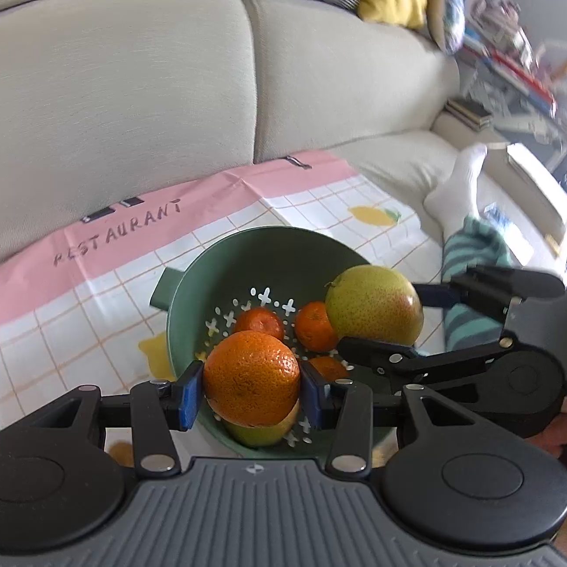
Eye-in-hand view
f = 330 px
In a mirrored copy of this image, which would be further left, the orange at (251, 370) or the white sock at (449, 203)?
the white sock
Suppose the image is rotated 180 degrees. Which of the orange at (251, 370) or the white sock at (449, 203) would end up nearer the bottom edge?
the white sock
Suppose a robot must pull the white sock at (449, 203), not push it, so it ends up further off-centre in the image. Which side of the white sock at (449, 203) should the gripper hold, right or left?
right
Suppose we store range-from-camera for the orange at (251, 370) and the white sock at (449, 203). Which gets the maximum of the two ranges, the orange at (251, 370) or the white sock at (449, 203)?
the white sock
